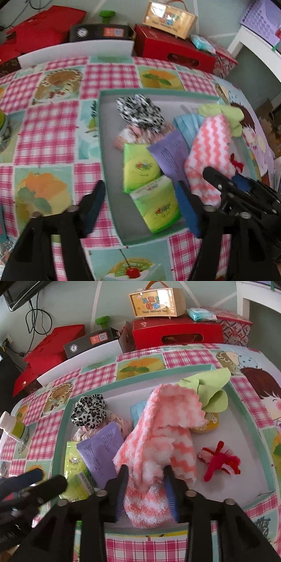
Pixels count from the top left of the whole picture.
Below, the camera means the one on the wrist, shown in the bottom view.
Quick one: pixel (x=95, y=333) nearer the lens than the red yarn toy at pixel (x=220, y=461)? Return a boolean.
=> false
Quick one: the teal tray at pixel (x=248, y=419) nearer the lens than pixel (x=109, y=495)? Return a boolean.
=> false
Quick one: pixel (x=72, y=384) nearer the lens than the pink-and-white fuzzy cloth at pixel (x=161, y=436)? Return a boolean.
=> false
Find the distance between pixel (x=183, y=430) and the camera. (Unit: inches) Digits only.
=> 5.4
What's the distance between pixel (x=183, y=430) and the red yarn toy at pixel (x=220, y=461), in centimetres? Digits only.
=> 5.4
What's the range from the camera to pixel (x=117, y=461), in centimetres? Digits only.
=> 13.6
